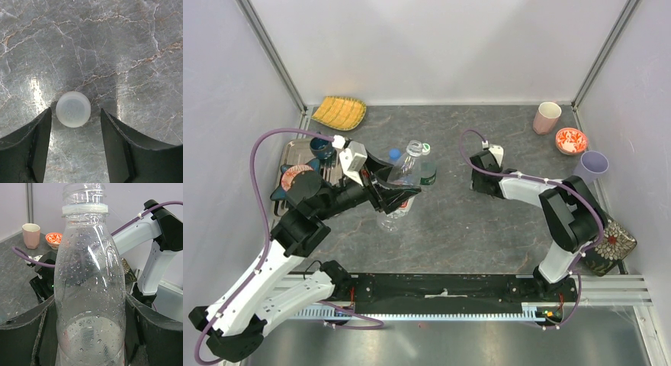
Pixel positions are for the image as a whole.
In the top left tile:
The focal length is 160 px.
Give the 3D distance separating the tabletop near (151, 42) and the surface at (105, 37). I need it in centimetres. Best guess: 4.1cm.
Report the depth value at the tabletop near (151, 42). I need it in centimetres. It's 14.3cm away.
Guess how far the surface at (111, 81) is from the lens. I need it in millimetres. 148mm, roughly.
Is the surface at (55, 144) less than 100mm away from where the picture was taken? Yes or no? No.
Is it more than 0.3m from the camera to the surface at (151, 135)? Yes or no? No.
